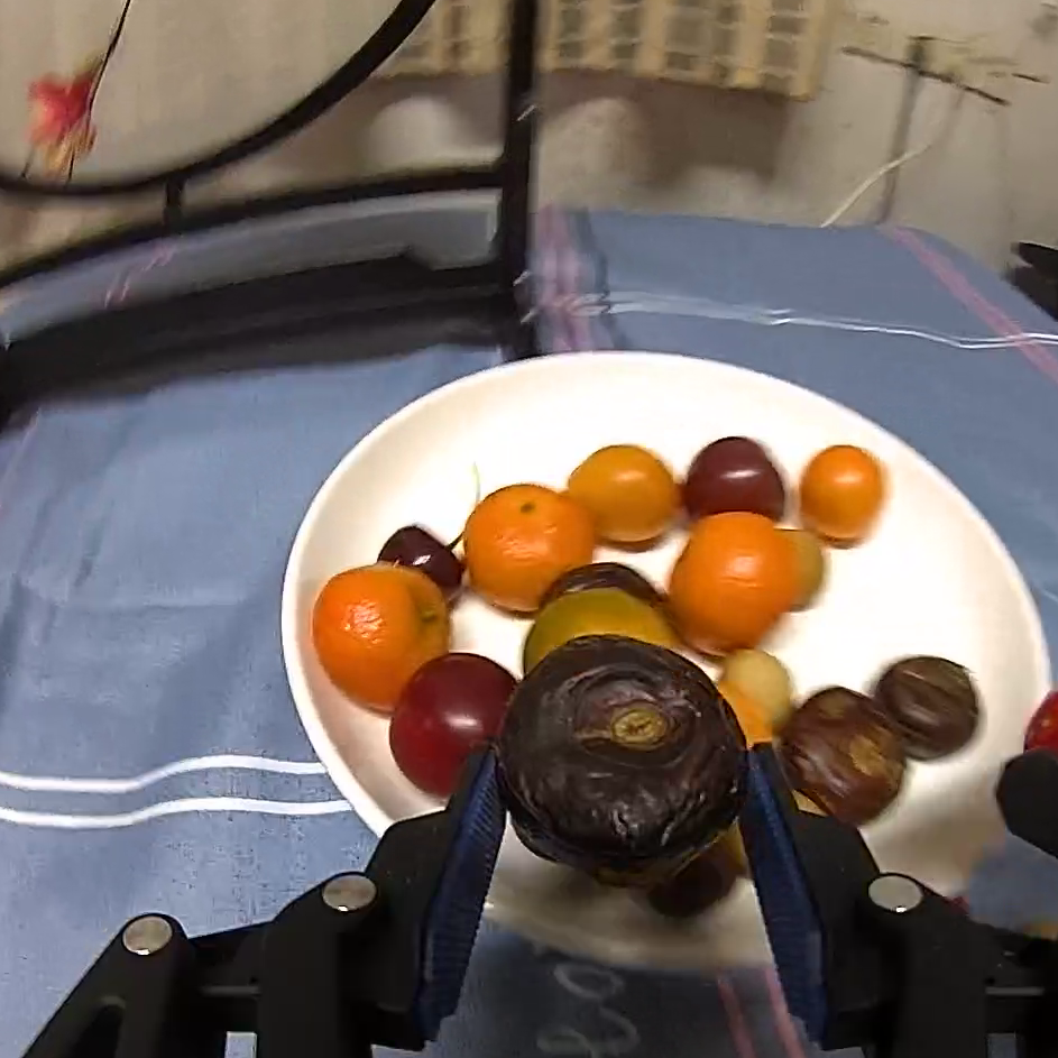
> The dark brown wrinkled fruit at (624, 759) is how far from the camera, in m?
Looks like 0.11 m.
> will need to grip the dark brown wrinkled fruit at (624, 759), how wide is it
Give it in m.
I'd put it at 0.04 m.
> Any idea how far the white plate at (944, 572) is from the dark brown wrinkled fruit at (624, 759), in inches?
Roughly 8 in in a straight line.
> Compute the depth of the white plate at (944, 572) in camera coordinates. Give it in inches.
Around 10 in.
